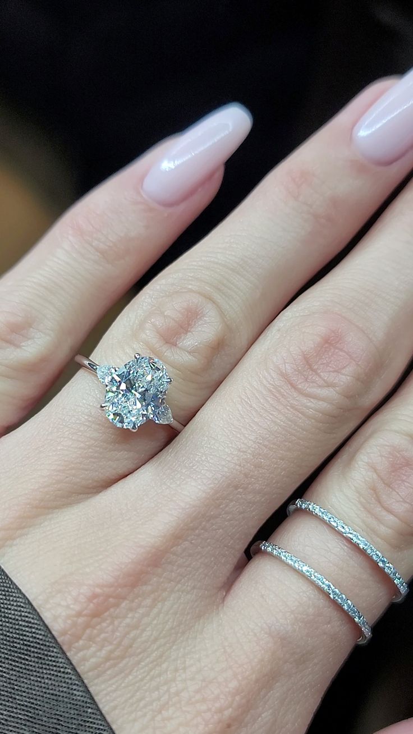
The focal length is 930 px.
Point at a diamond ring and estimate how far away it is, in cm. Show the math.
Location: (134, 392)
Edges: (77, 354), (183, 426)
Size in the image = sqrt((183 - 77)^2 + (426 - 354)^2) = 128 px
Real size ≈ 1.8 cm
Distance = focal length * real size / size in the image = 930 * 1.8 / 128 = 13.1 cm
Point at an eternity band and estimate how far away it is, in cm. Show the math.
Location: (319, 583)
Edges: (264, 541), (370, 627)
Size in the image = sqrt((370 - 264)^2 + (627 - 541)^2) = 136 px
Real size ≈ 1.8 cm
Distance = focal length * real size / size in the image = 930 * 1.8 / 136 = 12.3 cm
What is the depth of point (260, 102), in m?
0.178
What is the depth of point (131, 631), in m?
0.123
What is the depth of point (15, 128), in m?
0.190
